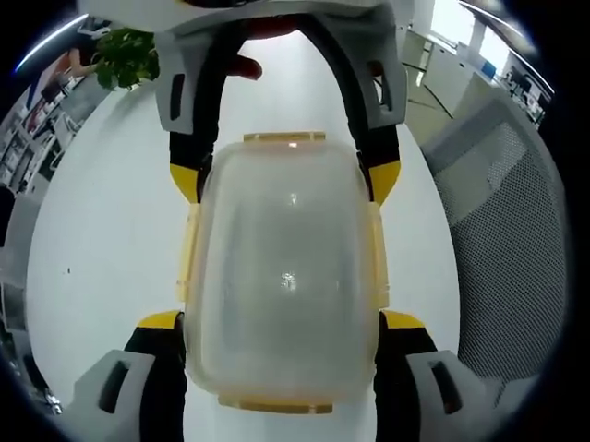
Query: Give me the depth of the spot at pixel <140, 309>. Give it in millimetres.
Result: About 151 mm.
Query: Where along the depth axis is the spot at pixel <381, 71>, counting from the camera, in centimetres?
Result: About 6.0 cm.
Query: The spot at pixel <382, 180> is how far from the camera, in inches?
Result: About 4.2 in.
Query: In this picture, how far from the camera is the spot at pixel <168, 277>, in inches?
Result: About 6.6 in.
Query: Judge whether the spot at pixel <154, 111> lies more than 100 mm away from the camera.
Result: Yes.
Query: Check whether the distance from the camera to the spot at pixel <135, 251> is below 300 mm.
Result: Yes.
